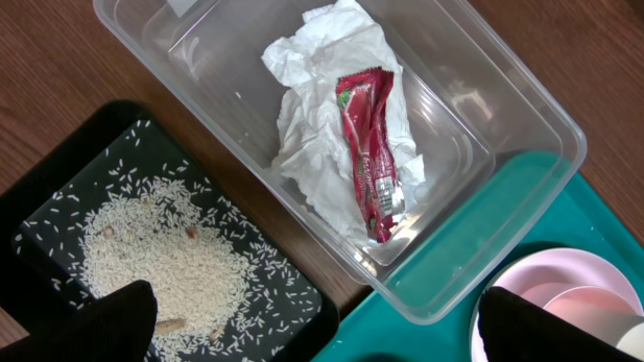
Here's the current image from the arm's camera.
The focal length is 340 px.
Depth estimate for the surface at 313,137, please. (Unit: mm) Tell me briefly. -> The surface at 313,137 appears at a camera distance of 270 millimeters.
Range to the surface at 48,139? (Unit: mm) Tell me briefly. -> The surface at 48,139 is at a depth of 300 millimeters.
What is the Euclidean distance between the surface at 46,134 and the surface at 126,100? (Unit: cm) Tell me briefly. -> Measured point to point, the surface at 46,134 and the surface at 126,100 are 7.6 centimeters apart.
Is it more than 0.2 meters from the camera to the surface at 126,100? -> yes
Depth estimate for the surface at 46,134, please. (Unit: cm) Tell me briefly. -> The surface at 46,134 has a depth from the camera of 29.9 centimeters.
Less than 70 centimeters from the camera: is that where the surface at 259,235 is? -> yes
